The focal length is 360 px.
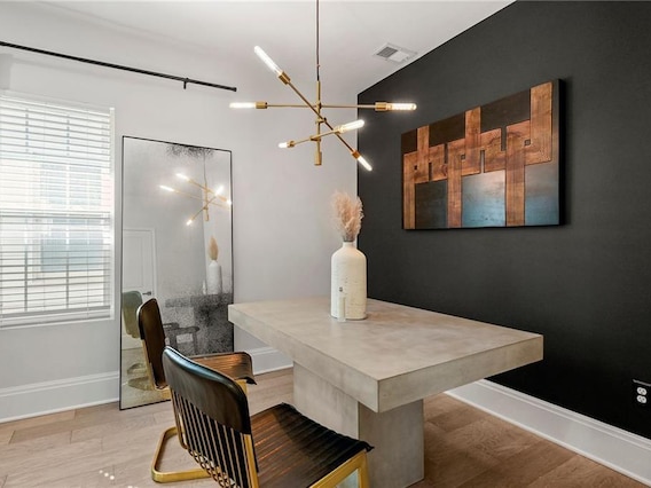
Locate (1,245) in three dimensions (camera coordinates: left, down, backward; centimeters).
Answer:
(219, 1, -233)

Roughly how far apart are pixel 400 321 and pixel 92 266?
7.47 feet

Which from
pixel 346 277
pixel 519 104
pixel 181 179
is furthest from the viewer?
pixel 181 179

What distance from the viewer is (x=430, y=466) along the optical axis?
1.97 m

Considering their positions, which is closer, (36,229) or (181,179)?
(36,229)

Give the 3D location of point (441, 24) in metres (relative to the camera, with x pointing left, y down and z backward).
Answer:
(-0.87, -1.64, -2.73)

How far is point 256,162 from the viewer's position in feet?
10.9

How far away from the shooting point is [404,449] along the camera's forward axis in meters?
1.80

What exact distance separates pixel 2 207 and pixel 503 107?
3.46m

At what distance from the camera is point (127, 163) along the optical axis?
8.91 ft

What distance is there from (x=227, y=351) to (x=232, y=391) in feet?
7.69

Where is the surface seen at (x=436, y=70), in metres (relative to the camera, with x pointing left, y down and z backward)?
(-0.92, -1.45, -3.04)

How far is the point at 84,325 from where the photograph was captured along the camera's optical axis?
2.60 meters

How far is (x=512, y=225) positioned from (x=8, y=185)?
11.2 ft

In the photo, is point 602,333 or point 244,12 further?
point 244,12

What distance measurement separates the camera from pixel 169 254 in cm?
285

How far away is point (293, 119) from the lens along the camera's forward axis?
3544mm

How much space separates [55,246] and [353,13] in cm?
271

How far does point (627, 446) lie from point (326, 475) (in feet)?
5.97

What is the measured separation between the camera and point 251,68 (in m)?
3.29

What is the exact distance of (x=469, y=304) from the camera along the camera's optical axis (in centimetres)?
279

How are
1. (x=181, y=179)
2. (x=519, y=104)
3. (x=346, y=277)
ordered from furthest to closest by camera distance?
1. (x=181, y=179)
2. (x=519, y=104)
3. (x=346, y=277)

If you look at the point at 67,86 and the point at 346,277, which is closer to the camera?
the point at 346,277
